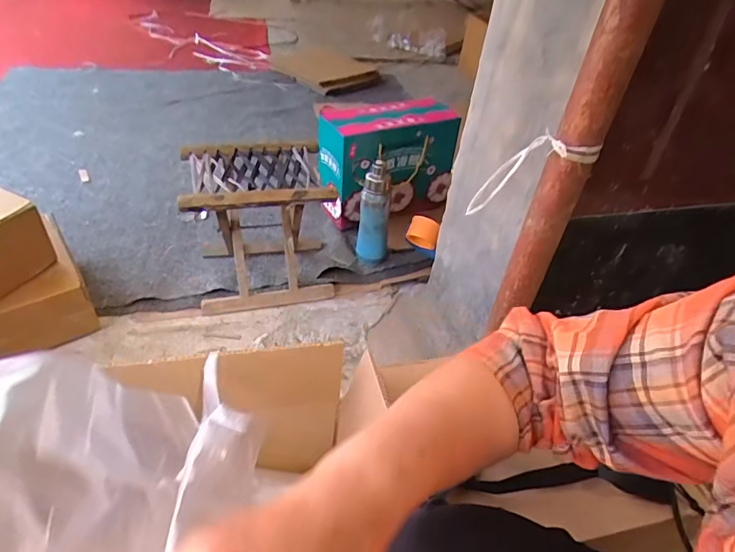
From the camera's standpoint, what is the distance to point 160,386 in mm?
544

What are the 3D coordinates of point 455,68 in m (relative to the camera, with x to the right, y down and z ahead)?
(0.484, -1.139, 2.622)

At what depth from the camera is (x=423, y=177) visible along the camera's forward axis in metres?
1.258

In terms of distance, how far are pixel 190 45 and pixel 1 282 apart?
6.790 ft

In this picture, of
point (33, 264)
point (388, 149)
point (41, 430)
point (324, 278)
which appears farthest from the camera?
point (388, 149)

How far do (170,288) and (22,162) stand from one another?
721mm

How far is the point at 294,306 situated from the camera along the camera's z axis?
40.48 inches

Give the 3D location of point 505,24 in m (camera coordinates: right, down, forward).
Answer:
(0.169, -0.309, 0.585)

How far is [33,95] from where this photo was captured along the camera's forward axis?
172.1 centimetres

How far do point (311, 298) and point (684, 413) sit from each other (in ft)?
2.807

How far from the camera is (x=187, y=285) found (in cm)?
102.9

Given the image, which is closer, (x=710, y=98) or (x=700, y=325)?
(x=700, y=325)

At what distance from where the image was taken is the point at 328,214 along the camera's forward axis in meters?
1.262

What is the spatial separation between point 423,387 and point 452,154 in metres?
1.053

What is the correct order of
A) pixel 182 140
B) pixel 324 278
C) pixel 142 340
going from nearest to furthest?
pixel 142 340 → pixel 324 278 → pixel 182 140

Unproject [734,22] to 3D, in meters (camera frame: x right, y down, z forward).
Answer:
(0.353, -0.244, 0.458)

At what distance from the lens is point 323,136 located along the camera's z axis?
120.5 cm

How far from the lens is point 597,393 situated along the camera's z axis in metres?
0.268

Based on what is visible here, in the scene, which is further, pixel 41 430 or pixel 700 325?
pixel 41 430

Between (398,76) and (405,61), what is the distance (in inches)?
6.53

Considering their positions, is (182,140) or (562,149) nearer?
(562,149)

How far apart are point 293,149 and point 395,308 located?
1.322 ft

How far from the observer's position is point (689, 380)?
22.9 cm
